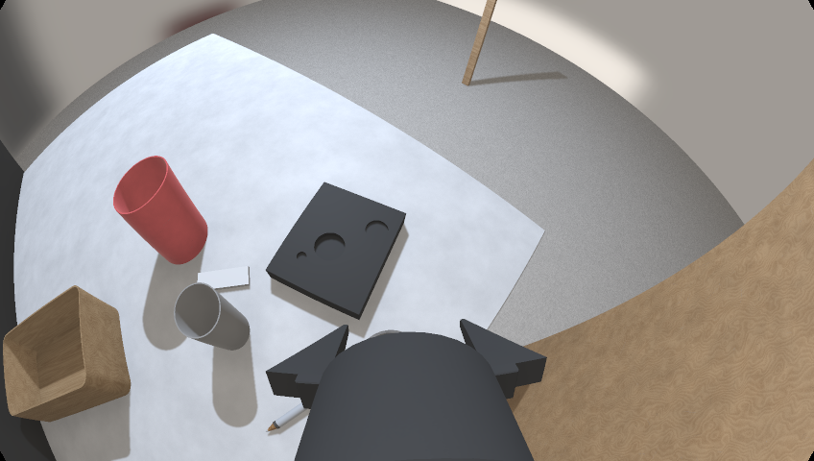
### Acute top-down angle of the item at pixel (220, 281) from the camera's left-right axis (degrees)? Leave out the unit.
15

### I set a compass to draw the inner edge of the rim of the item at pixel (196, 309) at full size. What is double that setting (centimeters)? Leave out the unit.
5.4

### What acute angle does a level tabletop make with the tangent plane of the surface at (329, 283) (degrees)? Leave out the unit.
0

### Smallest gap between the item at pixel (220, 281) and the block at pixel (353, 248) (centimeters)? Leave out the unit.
2.9

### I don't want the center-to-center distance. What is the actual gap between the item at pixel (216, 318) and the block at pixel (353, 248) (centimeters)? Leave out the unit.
6.0

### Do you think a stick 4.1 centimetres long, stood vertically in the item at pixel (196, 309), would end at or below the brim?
yes

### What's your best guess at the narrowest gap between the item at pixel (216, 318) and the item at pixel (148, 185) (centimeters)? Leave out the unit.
9.6

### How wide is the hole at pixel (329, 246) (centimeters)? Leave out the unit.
3.9

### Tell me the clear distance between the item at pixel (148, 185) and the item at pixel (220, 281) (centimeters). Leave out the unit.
2.9

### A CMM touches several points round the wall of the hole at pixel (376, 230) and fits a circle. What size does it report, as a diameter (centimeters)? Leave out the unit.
3.0

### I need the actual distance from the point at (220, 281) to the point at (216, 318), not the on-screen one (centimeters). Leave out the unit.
4.9

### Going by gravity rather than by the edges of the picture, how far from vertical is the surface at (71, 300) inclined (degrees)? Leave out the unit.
0

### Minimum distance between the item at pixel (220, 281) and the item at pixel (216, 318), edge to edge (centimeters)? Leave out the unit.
3.1

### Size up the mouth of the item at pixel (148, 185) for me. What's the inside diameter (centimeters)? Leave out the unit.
8.4

